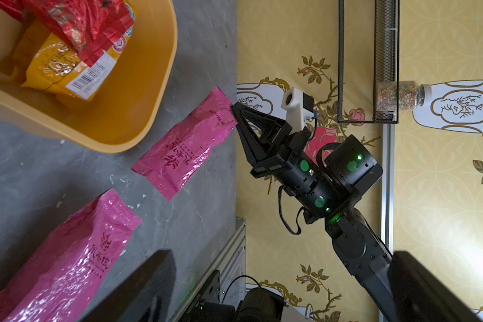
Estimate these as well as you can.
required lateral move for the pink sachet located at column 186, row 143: left
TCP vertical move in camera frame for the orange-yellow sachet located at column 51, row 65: up
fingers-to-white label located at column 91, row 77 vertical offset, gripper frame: up 0.03 meters
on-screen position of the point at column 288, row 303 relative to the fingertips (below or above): below
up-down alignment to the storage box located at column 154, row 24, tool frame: up 0.06 meters
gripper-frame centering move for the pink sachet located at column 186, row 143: left 0.11 meters; down 0.06 meters
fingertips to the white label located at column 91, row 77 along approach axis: 0.14 meters
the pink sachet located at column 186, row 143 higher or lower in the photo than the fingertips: higher
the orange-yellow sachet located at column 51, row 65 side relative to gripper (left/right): left
